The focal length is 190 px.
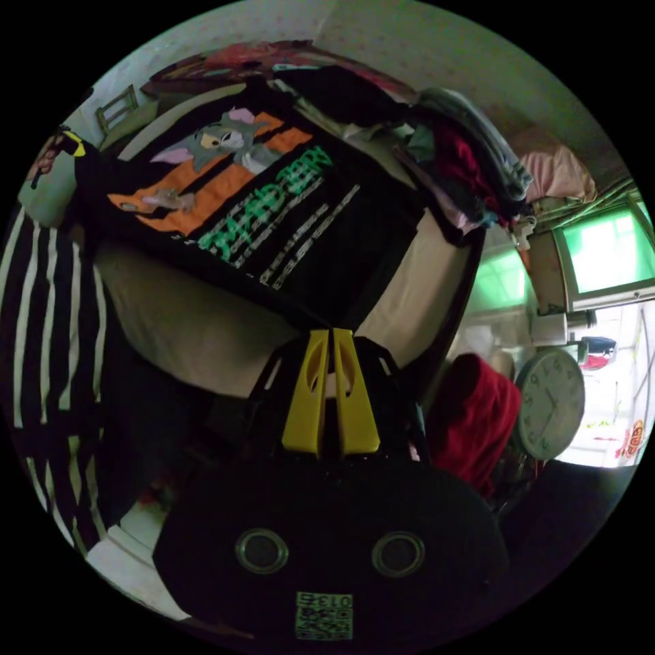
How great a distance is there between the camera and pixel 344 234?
0.34 m

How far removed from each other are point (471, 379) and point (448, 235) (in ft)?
1.28

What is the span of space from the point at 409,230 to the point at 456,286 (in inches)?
8.07

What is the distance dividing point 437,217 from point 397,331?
0.36 meters

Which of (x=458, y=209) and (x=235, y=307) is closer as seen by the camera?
(x=235, y=307)

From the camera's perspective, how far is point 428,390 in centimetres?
32.5

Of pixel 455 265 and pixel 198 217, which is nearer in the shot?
pixel 198 217

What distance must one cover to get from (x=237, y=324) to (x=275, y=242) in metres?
0.15

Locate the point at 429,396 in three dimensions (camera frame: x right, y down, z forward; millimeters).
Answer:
(187, 117, 322)

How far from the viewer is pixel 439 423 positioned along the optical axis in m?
0.30

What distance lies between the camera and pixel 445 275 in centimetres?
43.4

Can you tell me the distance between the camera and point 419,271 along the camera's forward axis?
1.311ft

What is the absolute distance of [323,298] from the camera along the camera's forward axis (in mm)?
317

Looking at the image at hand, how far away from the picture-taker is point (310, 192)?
0.32 meters

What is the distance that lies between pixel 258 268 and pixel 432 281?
383mm

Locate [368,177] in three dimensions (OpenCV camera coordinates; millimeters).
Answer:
(90, -370, 363)

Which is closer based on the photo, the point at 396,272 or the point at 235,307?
the point at 235,307

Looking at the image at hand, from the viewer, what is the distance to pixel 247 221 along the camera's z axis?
0.28 m

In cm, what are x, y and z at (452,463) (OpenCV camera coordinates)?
(22.0, 23.3, 25.5)

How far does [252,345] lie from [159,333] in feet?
0.52

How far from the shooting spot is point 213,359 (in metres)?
0.27
